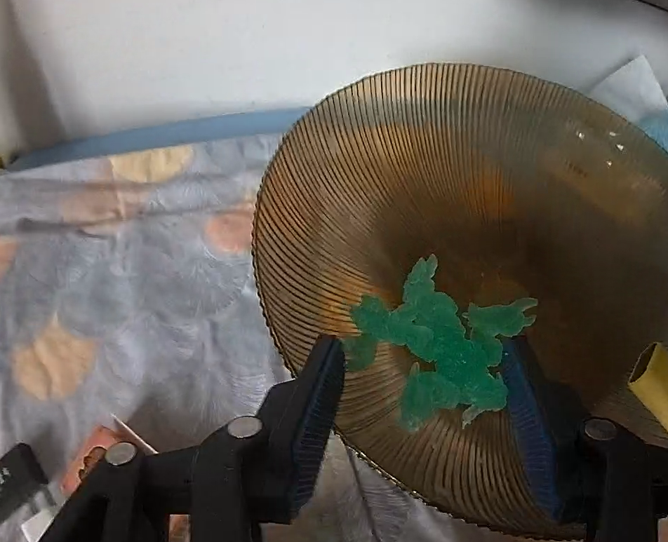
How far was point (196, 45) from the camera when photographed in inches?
10.08

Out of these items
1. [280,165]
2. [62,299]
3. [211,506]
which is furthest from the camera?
[62,299]

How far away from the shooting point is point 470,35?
28.1 cm

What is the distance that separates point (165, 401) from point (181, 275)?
0.070 m

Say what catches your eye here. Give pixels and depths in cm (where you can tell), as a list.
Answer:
- ribbed amber glass plate (565, 160)
- spiky green toy (436, 332): 11.9 cm
- bedspread (74, 294): 21.9 cm

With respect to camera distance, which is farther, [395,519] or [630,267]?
[630,267]

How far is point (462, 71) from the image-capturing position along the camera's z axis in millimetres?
240

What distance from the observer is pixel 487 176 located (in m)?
0.274

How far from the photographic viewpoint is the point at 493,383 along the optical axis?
0.111 m

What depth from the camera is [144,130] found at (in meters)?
0.298

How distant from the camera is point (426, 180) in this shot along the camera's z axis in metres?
0.260

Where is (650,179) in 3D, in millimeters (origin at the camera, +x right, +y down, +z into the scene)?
(213, -60, 230)

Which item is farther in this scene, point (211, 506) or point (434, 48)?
point (434, 48)

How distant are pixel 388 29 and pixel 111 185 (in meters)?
0.216

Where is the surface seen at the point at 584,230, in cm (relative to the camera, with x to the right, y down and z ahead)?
(17.0, -2.6, 25.7)

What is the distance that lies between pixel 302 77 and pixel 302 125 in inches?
4.83

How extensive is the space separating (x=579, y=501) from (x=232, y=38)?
30.2cm

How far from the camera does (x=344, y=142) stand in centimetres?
22.3
